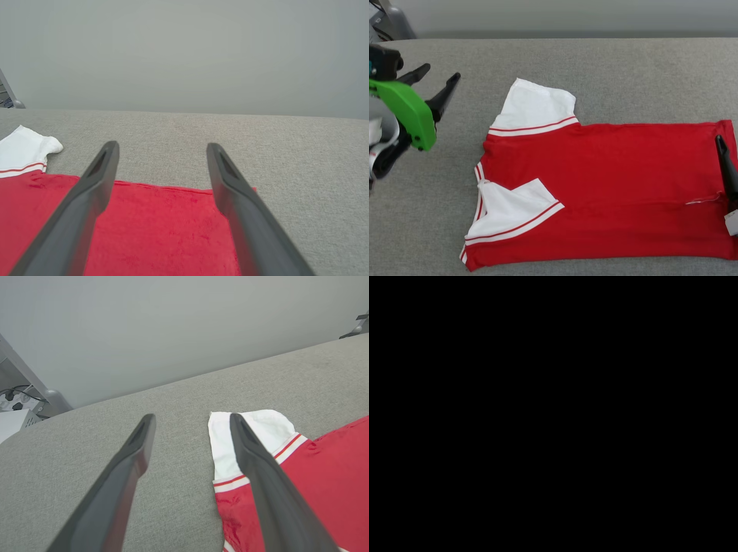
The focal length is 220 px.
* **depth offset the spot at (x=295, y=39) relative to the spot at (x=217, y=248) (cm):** 30.0
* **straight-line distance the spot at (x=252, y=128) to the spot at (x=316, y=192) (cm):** 14.2
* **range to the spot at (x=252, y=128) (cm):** 39.1
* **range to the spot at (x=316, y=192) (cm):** 27.9
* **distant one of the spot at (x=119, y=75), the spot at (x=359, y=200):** spot at (x=119, y=75)
